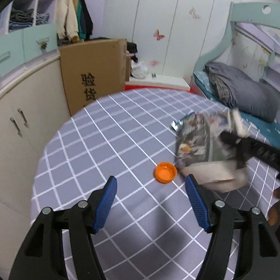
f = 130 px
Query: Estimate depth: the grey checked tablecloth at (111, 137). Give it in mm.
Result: ~235 mm
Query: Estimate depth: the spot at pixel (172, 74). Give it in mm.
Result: ~1444 mm
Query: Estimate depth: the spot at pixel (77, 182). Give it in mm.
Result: ~169 mm
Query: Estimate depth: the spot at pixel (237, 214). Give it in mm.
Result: ~55 mm
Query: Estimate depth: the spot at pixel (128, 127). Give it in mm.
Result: ~256 mm
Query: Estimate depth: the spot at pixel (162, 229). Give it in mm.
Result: ~132 mm
